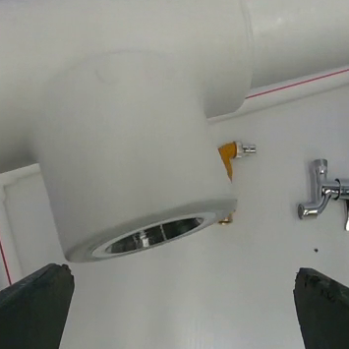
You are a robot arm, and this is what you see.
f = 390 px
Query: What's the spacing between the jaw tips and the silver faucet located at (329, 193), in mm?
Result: Approx. 383 millimeters
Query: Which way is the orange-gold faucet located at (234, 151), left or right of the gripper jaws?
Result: Right
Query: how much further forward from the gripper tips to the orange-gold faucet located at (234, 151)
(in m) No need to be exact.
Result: Approx. 0.30 meters
